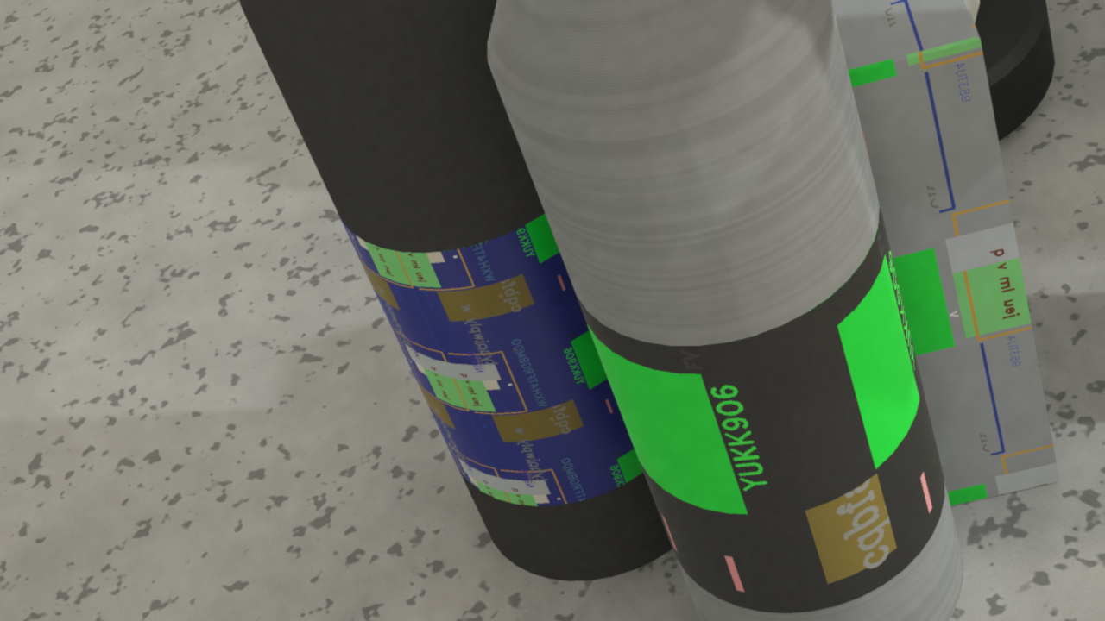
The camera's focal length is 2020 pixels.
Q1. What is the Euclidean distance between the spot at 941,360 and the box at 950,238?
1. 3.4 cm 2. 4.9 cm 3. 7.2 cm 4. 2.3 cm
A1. 2. 4.9 cm

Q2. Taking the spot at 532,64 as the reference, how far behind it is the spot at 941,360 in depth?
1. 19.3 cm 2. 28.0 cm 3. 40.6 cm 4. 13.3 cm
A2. 4. 13.3 cm

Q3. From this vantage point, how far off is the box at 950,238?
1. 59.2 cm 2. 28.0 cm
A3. 1. 59.2 cm

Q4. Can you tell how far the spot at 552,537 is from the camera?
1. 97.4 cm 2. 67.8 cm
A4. 2. 67.8 cm

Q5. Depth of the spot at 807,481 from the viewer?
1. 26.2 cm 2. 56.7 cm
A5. 2. 56.7 cm

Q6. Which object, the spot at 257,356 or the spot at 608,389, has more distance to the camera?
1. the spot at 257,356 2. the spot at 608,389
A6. 1. the spot at 257,356

